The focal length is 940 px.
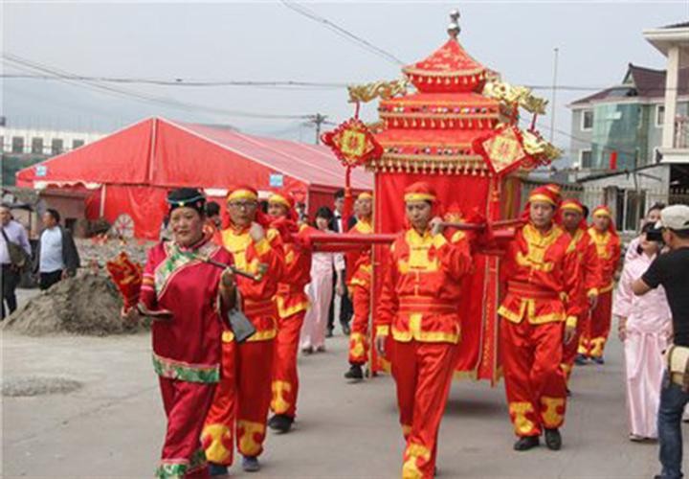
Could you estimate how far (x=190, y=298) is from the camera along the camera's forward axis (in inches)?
180

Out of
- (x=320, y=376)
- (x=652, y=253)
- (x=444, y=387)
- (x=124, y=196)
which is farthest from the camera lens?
(x=124, y=196)

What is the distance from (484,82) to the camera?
25.6ft

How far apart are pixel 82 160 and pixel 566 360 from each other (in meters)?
19.7

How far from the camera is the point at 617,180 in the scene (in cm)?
2309

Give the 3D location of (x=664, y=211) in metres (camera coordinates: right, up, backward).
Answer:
(1.81, 0.16, -5.30)

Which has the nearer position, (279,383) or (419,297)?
(419,297)

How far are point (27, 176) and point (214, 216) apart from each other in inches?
690

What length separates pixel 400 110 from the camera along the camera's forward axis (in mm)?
7648

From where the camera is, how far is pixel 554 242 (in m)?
6.56

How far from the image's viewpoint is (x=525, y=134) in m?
6.86

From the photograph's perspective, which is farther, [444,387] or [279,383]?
[279,383]

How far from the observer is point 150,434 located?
257 inches

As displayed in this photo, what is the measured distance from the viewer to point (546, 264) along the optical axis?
21.3ft

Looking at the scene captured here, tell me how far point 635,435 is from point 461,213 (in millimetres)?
2057

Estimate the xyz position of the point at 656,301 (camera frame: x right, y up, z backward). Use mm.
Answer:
(2271, -449, -6824)

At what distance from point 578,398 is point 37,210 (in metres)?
15.3

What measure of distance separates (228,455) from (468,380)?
388cm

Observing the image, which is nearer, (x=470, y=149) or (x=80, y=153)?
(x=470, y=149)

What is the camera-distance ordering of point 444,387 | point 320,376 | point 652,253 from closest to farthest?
point 444,387
point 652,253
point 320,376

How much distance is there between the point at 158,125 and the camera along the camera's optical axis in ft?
78.5

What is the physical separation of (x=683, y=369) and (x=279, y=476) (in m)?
2.43

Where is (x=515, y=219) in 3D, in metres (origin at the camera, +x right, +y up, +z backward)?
(1.31, 0.15, -7.20)
